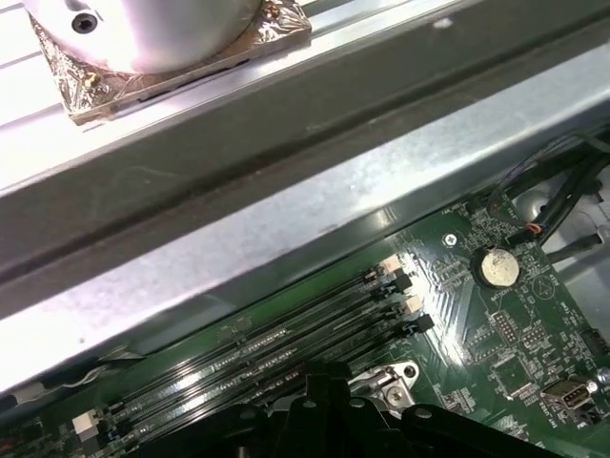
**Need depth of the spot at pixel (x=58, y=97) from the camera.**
22.9 centimeters

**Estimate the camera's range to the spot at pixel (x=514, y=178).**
22.2 centimeters

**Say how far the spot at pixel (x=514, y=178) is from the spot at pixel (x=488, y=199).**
3.1 centimeters

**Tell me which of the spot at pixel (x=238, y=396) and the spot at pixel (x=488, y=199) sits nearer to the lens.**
the spot at pixel (x=238, y=396)

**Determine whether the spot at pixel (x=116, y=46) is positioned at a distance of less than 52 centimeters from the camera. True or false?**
true

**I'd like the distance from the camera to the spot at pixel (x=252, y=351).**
18.1 centimeters

